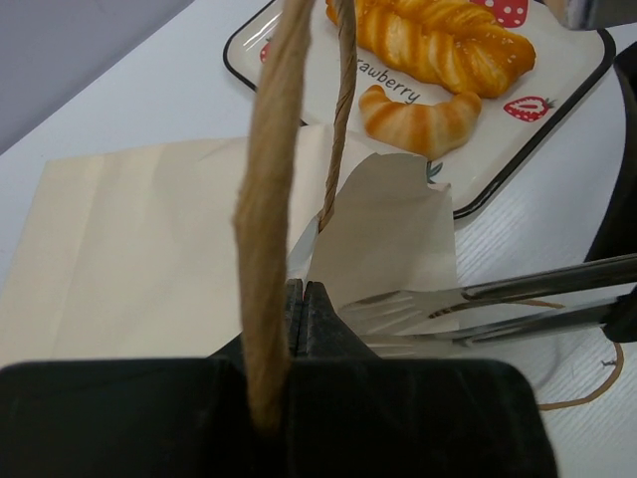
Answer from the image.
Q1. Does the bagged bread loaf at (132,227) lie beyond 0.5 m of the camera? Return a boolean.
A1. Bagged bread loaf not found.

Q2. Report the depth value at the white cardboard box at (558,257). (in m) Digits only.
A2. Not visible.

Q3. Find a long ridged loaf and give the pixel.
A3. (438,41)

Q4. Which is nearer to us in this shot, the spot at (435,382) or the spot at (439,86)?
A4. spot at (435,382)

